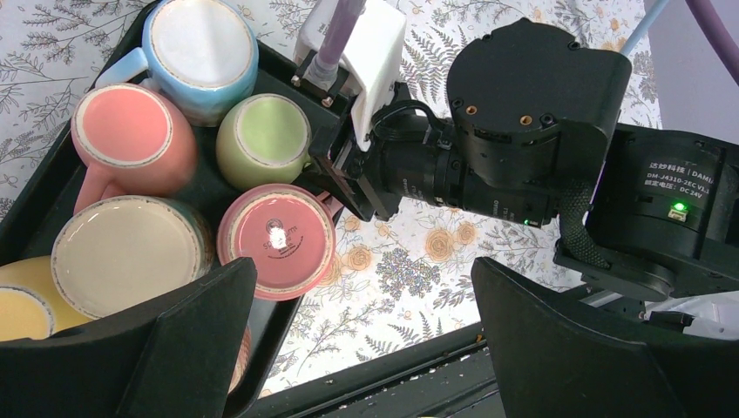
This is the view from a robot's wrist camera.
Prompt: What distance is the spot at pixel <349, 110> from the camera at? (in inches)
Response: 8.8in

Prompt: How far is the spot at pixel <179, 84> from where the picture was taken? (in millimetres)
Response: 274mm

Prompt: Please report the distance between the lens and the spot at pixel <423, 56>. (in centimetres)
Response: 46.2cm

